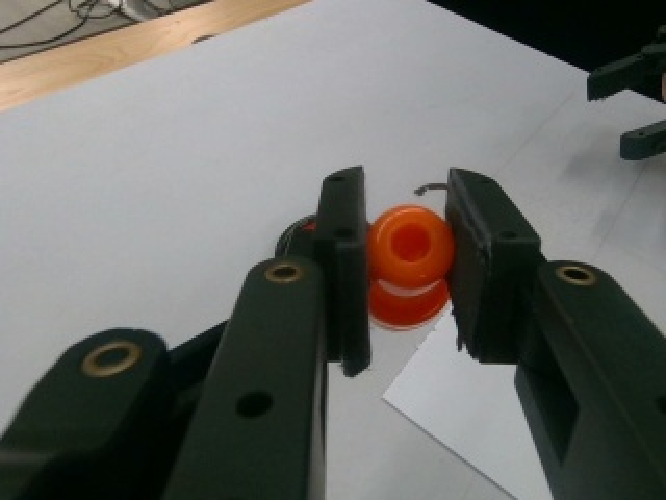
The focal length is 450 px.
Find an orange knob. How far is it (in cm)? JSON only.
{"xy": [408, 234], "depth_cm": 10.4}
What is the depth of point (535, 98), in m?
0.44
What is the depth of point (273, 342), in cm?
6.1
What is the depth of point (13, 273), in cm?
23.4
